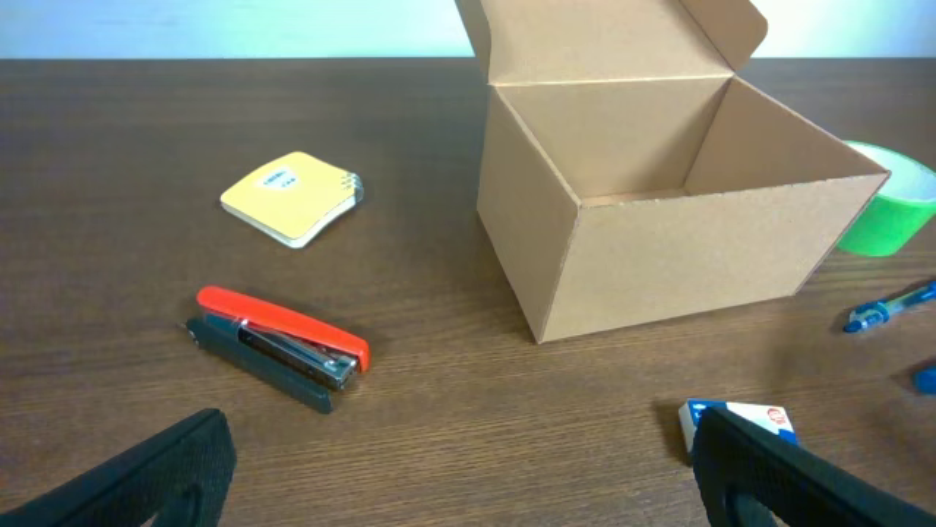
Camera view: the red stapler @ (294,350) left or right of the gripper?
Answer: Left for the red stapler @ (294,350).
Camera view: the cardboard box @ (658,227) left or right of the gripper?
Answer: Right for the cardboard box @ (658,227).
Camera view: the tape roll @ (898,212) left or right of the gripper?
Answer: Right for the tape roll @ (898,212).
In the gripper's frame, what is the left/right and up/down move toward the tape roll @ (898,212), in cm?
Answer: Go 31.0 centimetres to the right and 4.3 centimetres down.
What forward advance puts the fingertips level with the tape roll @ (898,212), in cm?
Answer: That'd be 25.0 centimetres.
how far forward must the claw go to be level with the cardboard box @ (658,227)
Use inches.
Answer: 6.0 inches.
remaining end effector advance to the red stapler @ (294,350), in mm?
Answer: Roughly 133 millimetres.
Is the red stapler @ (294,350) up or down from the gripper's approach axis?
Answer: Move down.
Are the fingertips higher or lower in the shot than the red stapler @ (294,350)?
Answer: In the shot, the fingertips appear lower than the red stapler @ (294,350).
